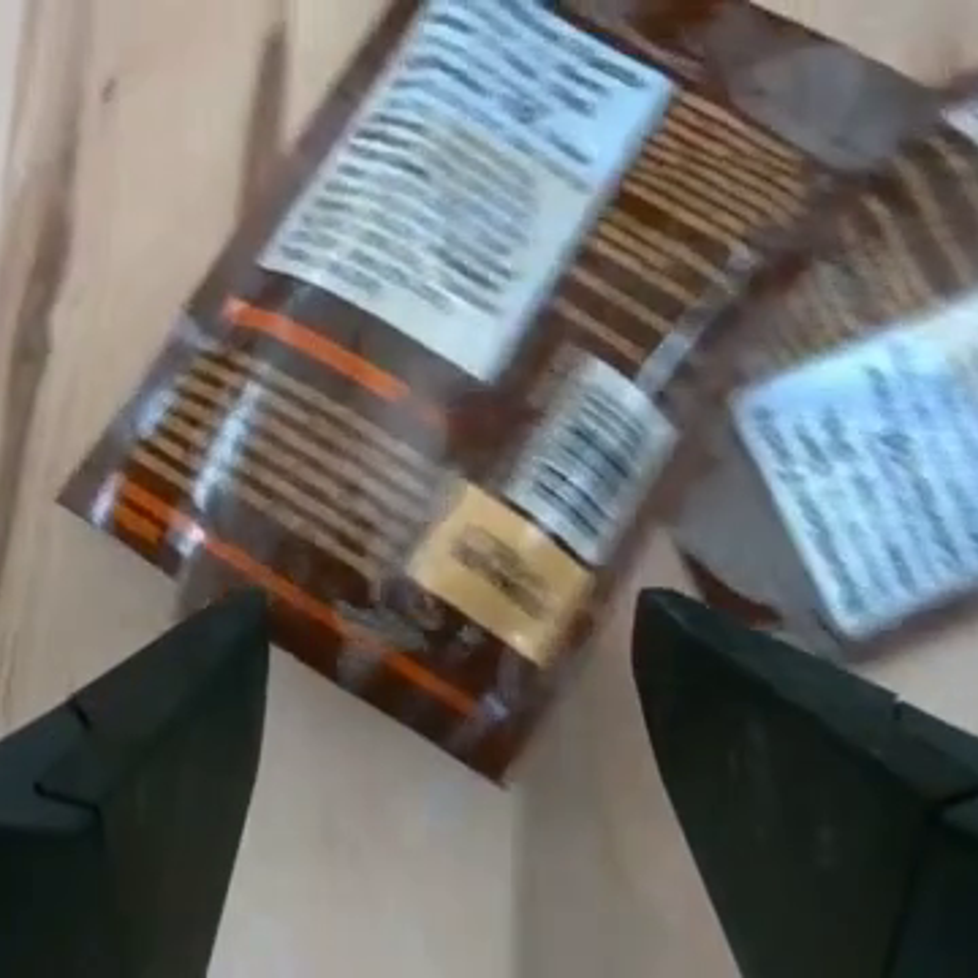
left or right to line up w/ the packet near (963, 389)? right
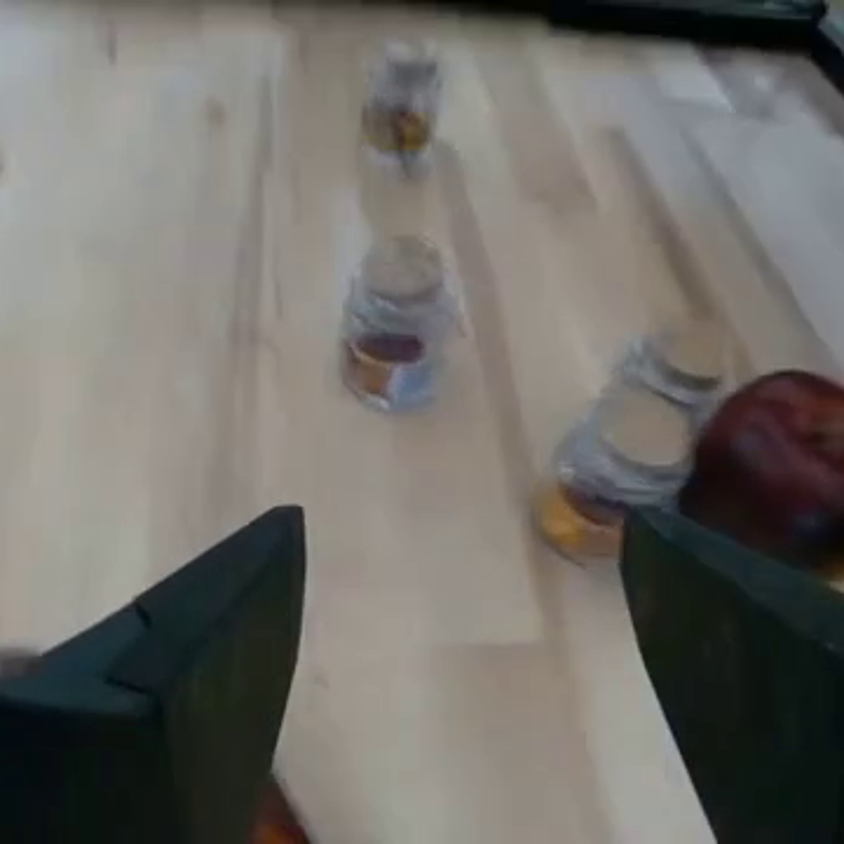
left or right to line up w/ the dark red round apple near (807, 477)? right
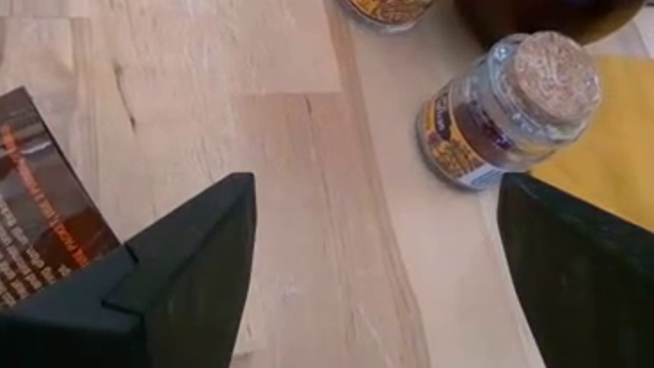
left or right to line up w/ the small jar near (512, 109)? right
